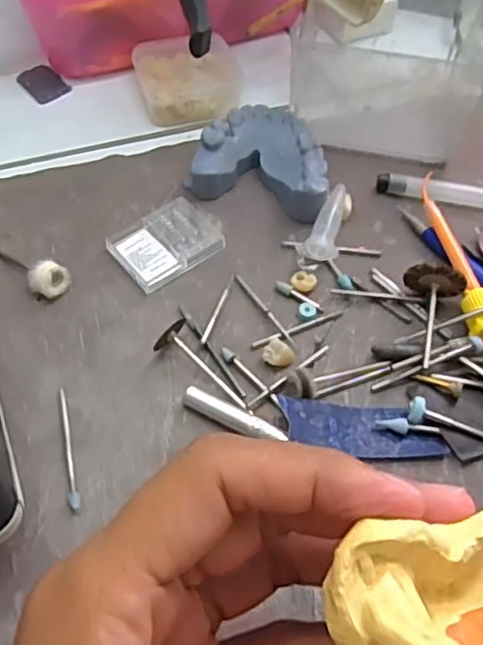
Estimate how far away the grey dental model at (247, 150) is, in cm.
30.9
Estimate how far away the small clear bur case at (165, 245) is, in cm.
28.9
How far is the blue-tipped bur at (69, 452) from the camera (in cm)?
22.8
